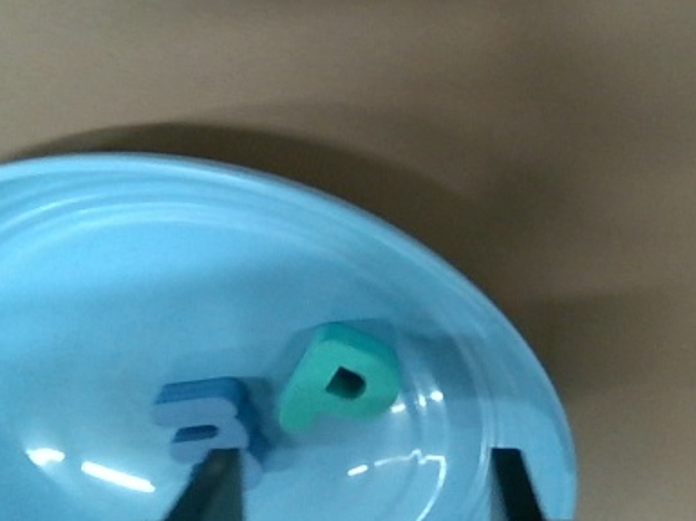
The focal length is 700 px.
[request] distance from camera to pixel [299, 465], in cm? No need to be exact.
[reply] 21 centimeters
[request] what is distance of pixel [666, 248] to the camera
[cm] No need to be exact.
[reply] 17 centimeters
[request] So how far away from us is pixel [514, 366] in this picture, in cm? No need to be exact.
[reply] 16 centimeters
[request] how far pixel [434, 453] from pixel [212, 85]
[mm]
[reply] 116 millimeters
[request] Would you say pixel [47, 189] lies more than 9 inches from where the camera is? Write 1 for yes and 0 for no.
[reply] 0
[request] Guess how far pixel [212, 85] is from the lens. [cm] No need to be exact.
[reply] 15 centimeters
